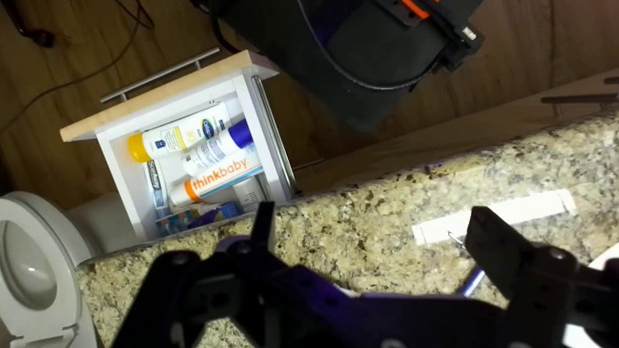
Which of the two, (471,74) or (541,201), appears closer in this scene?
(541,201)

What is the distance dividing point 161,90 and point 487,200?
42.5cm

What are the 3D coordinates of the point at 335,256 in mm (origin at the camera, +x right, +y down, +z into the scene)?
(29, 92, 406)

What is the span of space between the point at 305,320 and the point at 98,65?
1.663 m

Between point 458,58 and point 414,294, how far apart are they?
31.2cm

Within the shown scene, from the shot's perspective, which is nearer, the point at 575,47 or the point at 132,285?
the point at 132,285

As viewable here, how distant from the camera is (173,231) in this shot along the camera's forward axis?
0.563 meters

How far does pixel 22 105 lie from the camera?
1.550m

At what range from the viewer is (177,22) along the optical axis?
52.13 inches

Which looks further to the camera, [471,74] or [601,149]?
[471,74]

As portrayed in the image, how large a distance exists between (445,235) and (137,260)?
38.9 cm

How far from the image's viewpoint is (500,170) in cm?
35.0

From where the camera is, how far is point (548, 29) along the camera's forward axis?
1107mm

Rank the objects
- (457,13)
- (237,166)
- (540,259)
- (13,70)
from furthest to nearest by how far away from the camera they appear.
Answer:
(13,70)
(237,166)
(457,13)
(540,259)

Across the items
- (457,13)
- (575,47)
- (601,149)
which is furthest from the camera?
(575,47)

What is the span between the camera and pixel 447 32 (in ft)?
1.490

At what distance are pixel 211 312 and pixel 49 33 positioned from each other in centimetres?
179.3

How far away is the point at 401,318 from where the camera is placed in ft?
0.285

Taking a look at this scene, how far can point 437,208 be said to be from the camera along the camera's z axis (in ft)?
1.216

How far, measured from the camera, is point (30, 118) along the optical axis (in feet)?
5.124

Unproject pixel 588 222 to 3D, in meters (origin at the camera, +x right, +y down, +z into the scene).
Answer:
(0.266, 0.044, 0.340)

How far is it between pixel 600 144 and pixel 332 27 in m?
0.328

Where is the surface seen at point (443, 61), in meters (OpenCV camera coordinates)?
(0.182, -0.157, 0.483)
